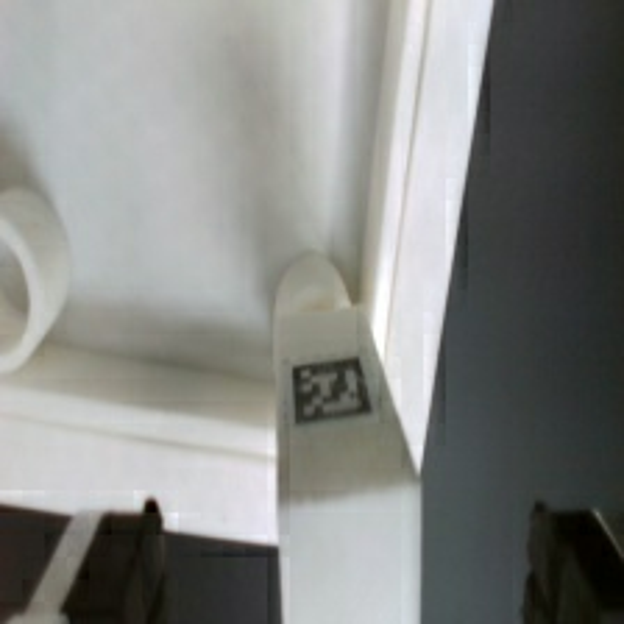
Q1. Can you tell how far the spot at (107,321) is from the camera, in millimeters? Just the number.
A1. 176

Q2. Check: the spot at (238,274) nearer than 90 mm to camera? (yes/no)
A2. no

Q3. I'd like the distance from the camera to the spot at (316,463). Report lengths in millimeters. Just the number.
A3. 104

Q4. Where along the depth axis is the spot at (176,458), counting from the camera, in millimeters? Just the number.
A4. 163

